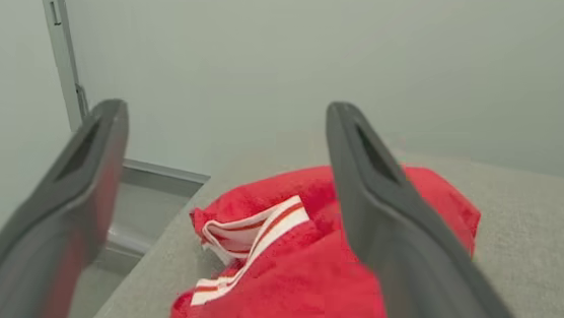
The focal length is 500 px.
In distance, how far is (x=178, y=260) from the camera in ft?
1.27

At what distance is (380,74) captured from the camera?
756 mm

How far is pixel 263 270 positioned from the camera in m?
0.27

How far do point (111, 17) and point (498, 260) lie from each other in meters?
0.73

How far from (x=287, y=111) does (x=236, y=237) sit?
0.53 m

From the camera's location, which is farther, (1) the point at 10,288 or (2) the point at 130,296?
(2) the point at 130,296

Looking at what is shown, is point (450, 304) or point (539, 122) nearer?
point (450, 304)

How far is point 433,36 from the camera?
2.315 ft

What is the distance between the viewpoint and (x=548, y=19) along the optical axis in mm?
657

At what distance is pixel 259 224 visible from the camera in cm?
30.5

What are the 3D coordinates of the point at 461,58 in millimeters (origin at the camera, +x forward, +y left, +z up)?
(711, -244, 140)

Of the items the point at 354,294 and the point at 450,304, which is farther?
the point at 354,294

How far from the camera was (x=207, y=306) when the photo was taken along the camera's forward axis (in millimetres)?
263

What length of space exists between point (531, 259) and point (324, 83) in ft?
1.55

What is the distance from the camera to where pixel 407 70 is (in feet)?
2.43

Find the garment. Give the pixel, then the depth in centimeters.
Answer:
(286,312), 23.9 centimeters

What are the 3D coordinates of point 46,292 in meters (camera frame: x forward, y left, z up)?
(0.067, 0.033, -0.019)

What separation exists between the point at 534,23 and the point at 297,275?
1.869 feet
